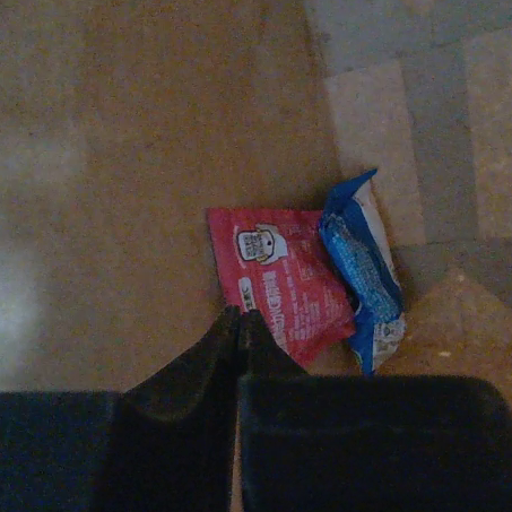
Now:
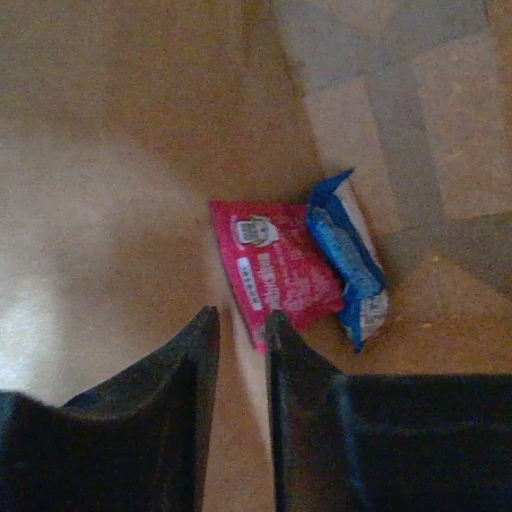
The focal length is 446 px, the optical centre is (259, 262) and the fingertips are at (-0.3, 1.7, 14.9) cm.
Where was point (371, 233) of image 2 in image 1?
[391, 246]
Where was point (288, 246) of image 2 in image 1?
[297, 263]
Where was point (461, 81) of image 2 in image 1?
out of view
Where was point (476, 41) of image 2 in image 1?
out of view
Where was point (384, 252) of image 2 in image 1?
[404, 268]
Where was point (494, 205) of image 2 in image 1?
out of view
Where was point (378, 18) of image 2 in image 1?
out of view
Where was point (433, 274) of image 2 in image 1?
[457, 295]
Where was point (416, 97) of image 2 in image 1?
[463, 90]
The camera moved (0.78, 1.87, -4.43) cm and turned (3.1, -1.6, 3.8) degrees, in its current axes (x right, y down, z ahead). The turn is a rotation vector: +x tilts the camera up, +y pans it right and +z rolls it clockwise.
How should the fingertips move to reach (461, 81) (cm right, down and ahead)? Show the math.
Same point in image 1: out of view, so can't triangulate
Estimated depth ≈ 25.3 cm
Right of the camera ≈ 11.6 cm
Down from the camera ≈ -10.4 cm
Offset = (right, down, depth) − fingertips = (11.6, -10.4, 25.3) − (-0.3, 1.7, 14.9) = (11.9, -12.1, 10.4) cm
Would closing now pinch that exact spot? no
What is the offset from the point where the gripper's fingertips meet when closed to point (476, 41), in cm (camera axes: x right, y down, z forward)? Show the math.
Same point in image 1: out of view, so can't triangulate
Estimated depth ≈ 24.0 cm
Right of the camera ≈ 11.8 cm
Down from the camera ≈ -12.1 cm
Offset = (right, down, depth) − fingertips = (11.8, -12.1, 24.0) − (-0.3, 1.7, 14.9) = (12.1, -13.8, 9.1) cm
Would closing now pinch that exact spot? no
